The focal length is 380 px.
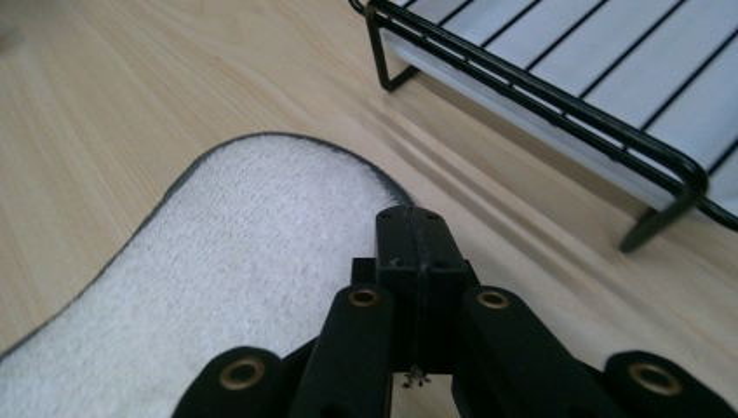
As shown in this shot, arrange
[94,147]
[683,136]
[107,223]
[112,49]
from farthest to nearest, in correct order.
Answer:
[112,49], [94,147], [107,223], [683,136]

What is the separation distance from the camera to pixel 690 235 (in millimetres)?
116

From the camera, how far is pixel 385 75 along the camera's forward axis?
0.496 ft

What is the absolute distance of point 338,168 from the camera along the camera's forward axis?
14.7 cm

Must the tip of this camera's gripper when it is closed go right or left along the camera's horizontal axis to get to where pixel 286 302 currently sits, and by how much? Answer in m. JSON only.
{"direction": "left", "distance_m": 0.031}

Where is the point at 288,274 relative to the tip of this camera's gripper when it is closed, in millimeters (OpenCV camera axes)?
(-34, 14, 5)

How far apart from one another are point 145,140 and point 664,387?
0.193 metres

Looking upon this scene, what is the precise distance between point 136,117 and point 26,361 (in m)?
0.108

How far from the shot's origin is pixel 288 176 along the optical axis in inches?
5.83

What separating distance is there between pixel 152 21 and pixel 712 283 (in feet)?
0.909

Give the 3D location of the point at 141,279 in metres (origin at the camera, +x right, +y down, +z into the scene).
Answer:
(-0.082, 0.026, 0.137)

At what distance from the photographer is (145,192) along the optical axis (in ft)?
0.514

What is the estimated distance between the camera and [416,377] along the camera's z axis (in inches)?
3.12

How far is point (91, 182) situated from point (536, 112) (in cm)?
17.9

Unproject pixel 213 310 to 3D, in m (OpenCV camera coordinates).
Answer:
(-0.052, 0.034, 0.127)

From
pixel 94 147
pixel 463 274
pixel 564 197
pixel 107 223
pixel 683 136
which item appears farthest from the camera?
pixel 94 147

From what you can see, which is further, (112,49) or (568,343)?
(112,49)

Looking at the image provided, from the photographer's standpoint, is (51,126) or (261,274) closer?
(261,274)

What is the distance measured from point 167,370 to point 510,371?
0.365 feet

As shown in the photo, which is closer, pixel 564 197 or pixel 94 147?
pixel 564 197

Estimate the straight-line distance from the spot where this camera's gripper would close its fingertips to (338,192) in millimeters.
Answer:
31

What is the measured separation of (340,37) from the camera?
0.182m

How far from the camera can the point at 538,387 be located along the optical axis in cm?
4.9

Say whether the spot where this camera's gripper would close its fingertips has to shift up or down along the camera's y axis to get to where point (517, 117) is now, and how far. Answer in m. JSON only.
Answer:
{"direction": "up", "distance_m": 0.034}

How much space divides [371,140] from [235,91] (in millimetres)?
73

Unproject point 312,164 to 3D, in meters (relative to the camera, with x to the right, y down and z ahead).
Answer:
(-0.022, -0.017, 0.149)

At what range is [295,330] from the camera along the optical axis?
97 mm
